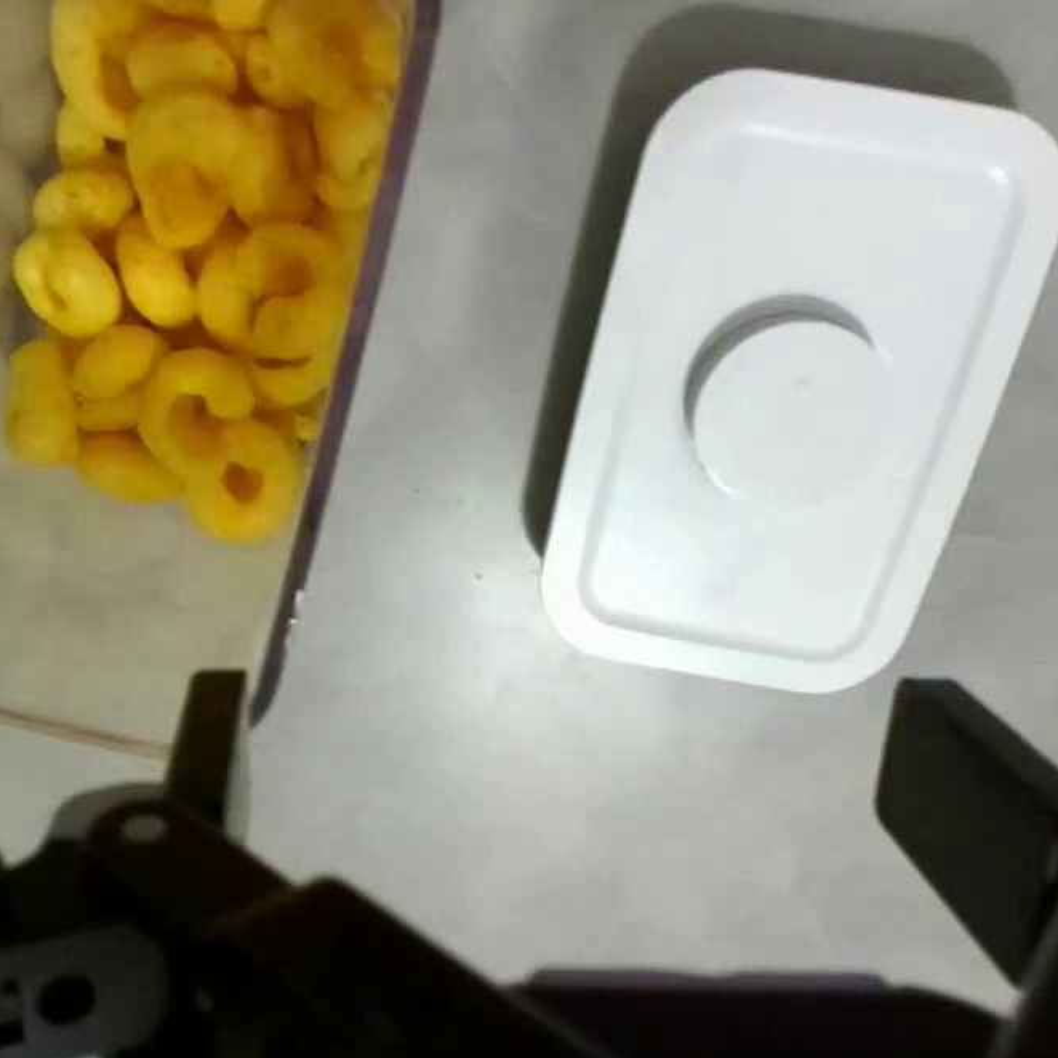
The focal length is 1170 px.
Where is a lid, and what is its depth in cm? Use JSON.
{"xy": [849, 210], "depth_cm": 30.3}
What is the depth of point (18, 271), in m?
0.311
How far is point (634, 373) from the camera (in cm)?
32.3
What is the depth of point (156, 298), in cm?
31.2
